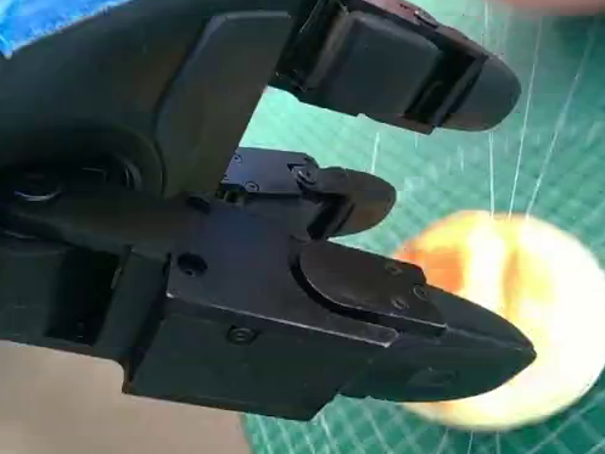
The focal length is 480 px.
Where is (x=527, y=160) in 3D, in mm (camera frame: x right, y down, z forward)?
(103, -31, 223)

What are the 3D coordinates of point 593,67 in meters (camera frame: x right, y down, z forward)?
(0.138, -0.076, 0.231)

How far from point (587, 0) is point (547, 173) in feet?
0.243

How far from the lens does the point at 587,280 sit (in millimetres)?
142

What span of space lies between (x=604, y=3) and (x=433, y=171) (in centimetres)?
10.1

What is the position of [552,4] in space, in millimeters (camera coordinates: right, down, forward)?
(109, -98, 213)

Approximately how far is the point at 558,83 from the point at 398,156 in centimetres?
8.8

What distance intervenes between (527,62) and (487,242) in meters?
0.158

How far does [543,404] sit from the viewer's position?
0.139 metres

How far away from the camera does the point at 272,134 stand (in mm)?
412

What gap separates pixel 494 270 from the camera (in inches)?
5.72

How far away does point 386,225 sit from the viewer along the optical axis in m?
0.255

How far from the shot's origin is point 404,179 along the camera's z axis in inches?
10.57

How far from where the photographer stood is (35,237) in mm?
56

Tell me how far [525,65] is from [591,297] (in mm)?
167

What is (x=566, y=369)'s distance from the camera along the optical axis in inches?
5.38

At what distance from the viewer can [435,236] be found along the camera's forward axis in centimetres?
16.7
